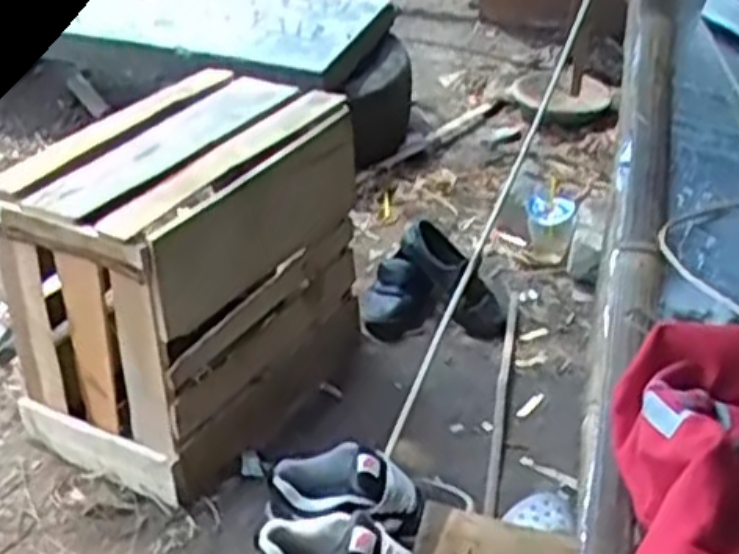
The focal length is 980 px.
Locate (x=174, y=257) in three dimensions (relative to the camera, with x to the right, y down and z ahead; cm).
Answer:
(-30.4, -3.1, 154.0)

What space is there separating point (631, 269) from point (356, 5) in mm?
1421

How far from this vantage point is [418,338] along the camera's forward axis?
1646 mm

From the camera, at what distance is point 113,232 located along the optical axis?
117.4 cm

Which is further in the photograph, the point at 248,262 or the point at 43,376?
the point at 248,262

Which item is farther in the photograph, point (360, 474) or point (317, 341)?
point (317, 341)

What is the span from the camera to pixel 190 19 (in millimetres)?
2129

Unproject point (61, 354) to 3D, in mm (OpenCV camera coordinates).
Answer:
(-423, 107, 1359)

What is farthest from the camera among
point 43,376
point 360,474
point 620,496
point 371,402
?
point 371,402

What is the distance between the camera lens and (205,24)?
2121 millimetres

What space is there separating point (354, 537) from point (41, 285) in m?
0.539

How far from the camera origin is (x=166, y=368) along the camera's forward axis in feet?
4.178

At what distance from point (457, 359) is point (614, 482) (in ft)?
3.119

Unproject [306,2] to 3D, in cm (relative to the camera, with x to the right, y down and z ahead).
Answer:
(-13.7, -59.6, 213.5)

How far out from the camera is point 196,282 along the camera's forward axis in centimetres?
156.4

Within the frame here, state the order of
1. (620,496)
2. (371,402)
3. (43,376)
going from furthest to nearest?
(371,402), (43,376), (620,496)

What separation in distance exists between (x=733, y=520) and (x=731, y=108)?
0.641 m

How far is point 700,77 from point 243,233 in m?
0.738

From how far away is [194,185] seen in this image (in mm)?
1293

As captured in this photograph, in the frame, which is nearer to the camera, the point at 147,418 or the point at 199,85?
the point at 147,418

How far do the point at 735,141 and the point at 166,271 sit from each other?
89.3 centimetres

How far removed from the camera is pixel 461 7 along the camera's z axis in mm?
2713

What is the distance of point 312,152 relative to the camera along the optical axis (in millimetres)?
1500
